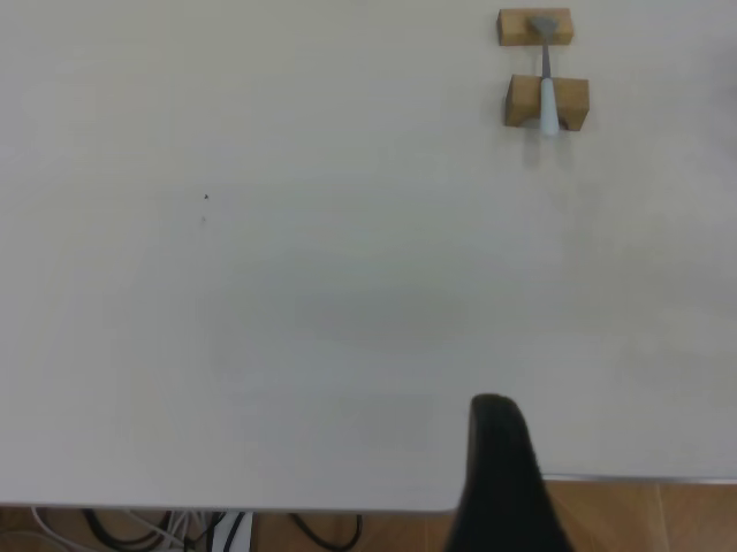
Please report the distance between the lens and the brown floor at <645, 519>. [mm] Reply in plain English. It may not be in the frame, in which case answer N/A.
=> Somewhere near 1386 millimetres.
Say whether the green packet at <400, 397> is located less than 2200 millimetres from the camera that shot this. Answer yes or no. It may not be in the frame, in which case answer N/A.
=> N/A
